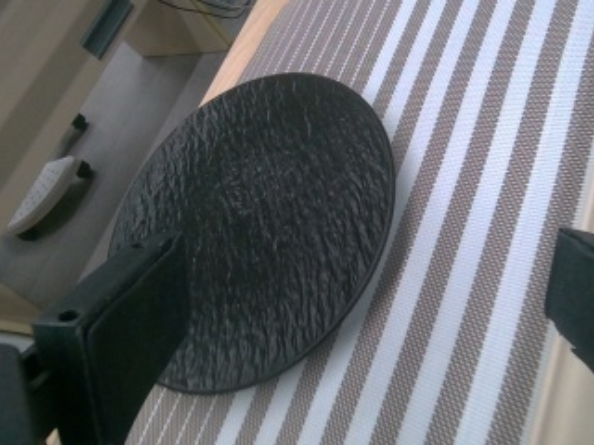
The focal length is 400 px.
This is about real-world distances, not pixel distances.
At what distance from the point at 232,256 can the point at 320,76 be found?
127 mm

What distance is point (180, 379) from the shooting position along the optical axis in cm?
21.5

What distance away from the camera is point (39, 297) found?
1441mm

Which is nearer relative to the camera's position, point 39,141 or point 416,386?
point 416,386

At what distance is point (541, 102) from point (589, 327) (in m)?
0.163

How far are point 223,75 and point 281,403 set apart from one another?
11.99 inches

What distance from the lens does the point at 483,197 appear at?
19.6 cm

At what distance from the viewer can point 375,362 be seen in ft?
0.623

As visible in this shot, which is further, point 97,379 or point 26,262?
point 26,262

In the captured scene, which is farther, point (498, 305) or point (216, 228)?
point (216, 228)

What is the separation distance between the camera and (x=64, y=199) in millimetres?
1646

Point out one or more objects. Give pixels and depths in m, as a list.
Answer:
- plate (262,223): 0.250 m
- mat (477,214): 0.194 m

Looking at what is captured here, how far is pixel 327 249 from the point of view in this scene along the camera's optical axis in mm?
216

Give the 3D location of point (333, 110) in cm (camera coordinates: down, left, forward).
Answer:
(-6.9, -2.3, 24.7)

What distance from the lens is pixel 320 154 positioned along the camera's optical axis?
247 millimetres

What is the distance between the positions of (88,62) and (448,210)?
1267mm

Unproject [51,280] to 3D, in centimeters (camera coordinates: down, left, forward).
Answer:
(20.4, 85.4, 145.0)

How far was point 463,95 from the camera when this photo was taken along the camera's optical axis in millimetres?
226
